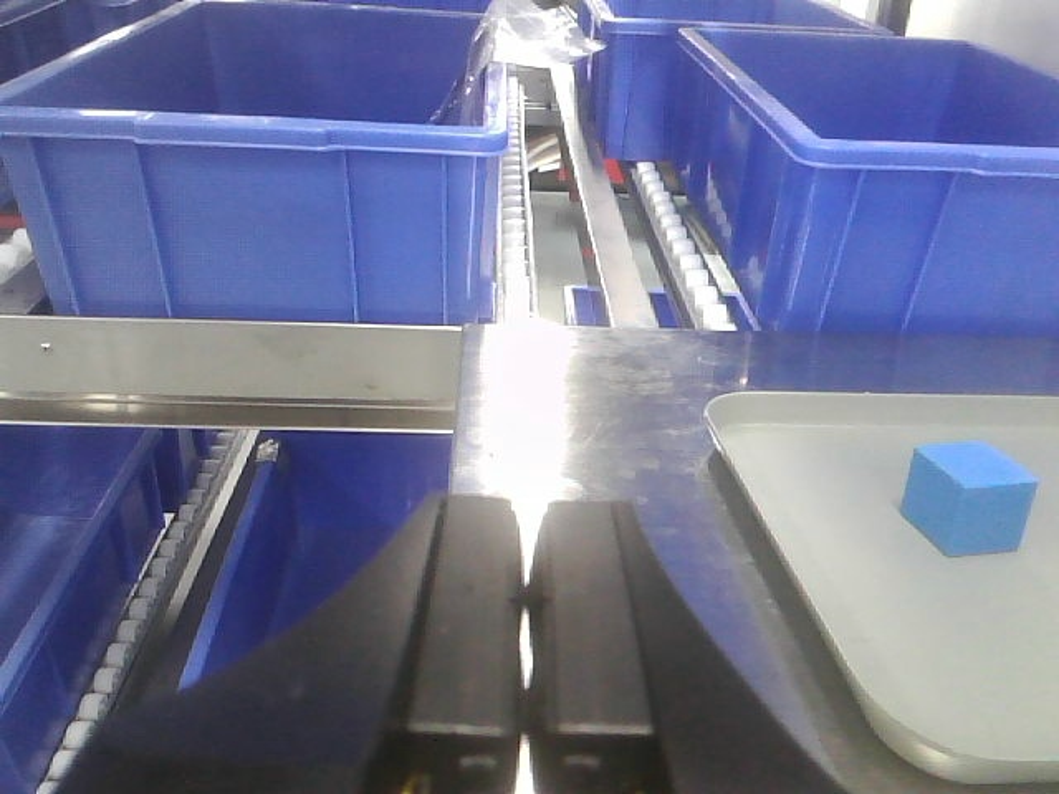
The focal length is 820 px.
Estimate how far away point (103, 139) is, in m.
0.521
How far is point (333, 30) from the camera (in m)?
0.930
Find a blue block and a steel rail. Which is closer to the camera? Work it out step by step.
Blue block: pixel (972, 498), depth ~ 34.2 cm
Steel rail: pixel (217, 369), depth ~ 62.1 cm
Comparison: 34.2 < 62.1
Closer: blue block
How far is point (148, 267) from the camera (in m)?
0.576
